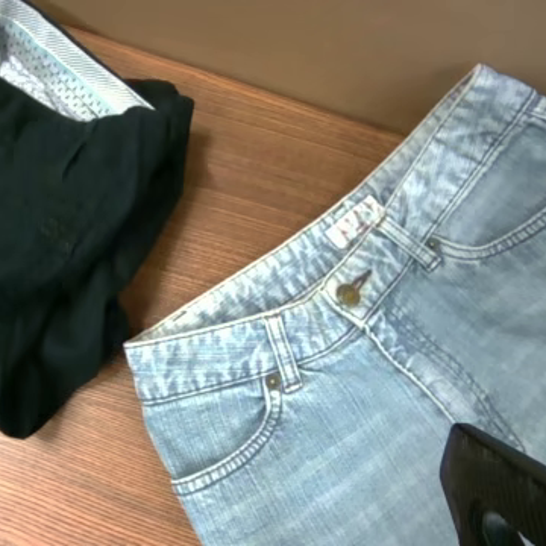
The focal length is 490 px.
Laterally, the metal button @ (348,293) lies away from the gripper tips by ten centimetres right.
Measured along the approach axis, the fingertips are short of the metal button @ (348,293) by twenty-four centimetres.
